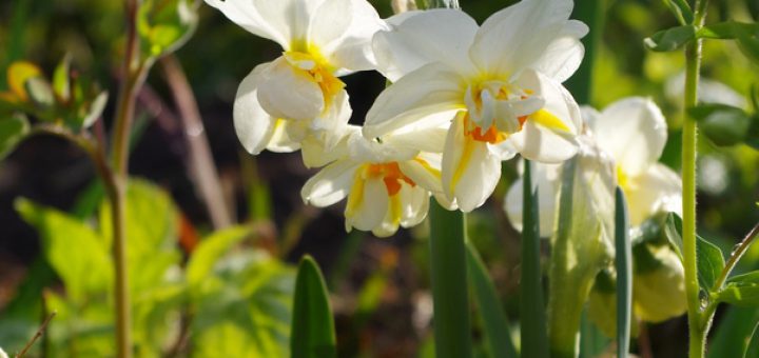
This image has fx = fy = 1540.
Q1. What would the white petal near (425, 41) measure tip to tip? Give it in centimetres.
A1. I'd say 2.1 centimeters.

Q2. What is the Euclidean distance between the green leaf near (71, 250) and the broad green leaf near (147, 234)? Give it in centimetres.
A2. Best guess: 2.8 centimeters.

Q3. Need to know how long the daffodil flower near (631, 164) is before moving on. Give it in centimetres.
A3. Around 4.2 centimeters long.

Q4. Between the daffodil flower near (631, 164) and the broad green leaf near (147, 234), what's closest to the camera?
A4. The closer one is the daffodil flower.

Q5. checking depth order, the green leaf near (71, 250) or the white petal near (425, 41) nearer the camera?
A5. I'd say the white petal.

